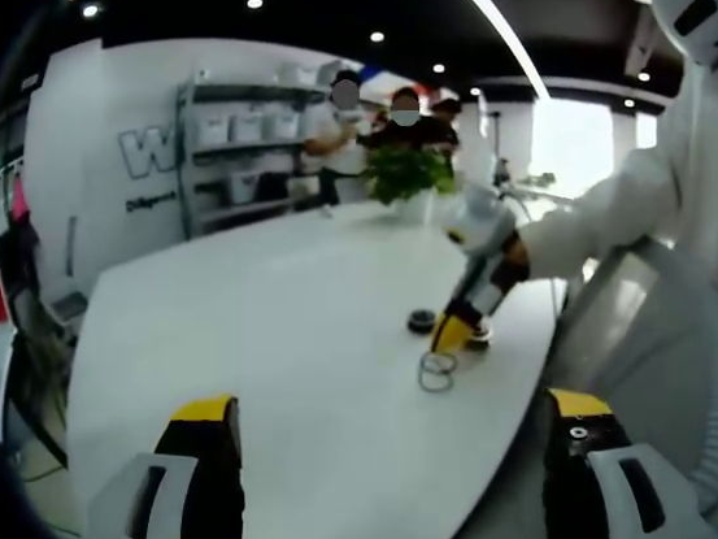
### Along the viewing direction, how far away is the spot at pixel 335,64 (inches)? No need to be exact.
approx. 91 in

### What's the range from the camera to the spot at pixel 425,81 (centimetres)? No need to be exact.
approx. 360 cm

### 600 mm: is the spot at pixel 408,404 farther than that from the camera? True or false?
false

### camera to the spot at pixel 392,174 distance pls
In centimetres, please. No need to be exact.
approx. 94 cm

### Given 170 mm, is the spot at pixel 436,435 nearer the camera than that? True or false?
false

